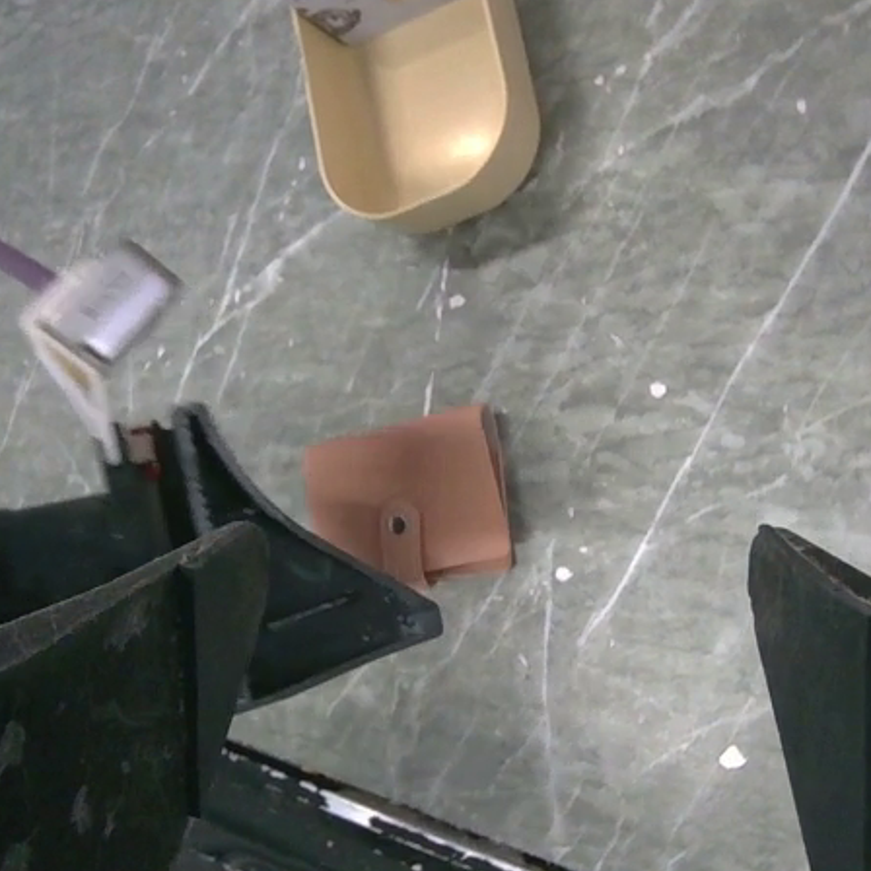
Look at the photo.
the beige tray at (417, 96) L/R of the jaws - left
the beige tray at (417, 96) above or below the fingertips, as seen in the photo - above
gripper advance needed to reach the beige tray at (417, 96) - 32.6 cm
